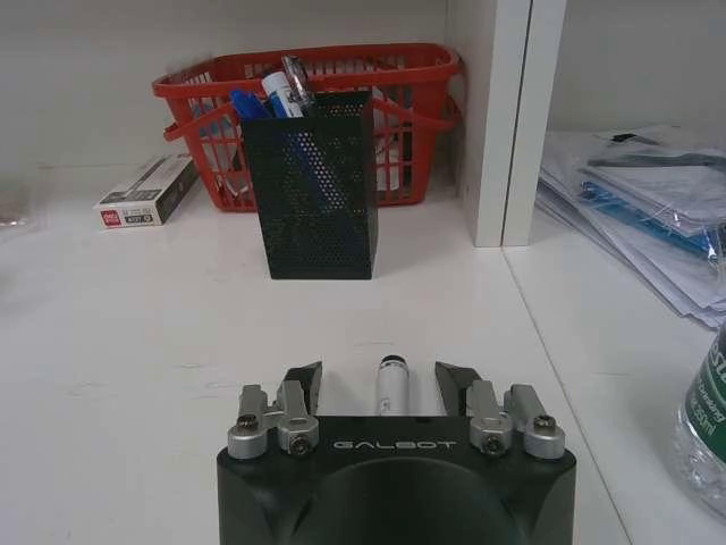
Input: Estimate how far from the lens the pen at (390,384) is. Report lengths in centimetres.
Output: 20.1
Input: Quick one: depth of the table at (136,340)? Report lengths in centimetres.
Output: 25.9
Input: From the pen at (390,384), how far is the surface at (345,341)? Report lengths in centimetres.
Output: 5.3
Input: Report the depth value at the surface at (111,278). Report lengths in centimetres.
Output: 31.9
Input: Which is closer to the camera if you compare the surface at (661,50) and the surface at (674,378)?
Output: surface at (674,378)
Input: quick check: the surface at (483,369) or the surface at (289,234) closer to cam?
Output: surface at (483,369)
